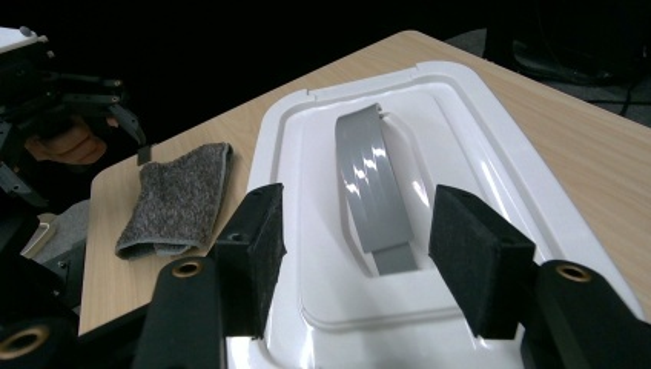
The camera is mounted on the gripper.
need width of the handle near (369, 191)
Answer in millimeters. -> I'd estimate 26 millimeters.
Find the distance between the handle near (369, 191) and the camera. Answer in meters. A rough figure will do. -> 0.16 meters from the camera.
